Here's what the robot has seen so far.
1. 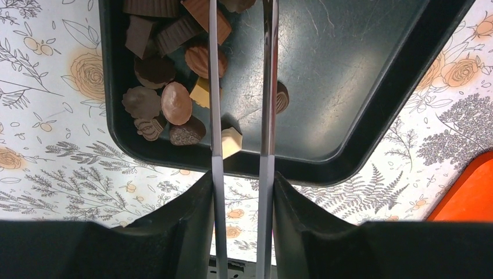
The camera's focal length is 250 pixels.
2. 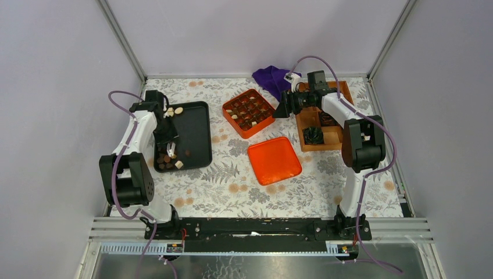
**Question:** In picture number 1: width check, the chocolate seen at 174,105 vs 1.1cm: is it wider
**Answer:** Yes

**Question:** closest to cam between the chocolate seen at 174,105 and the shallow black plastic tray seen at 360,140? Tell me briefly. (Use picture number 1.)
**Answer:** The chocolate, it seems.

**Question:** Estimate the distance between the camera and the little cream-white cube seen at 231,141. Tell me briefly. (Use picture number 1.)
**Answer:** 22.3cm, roughly.

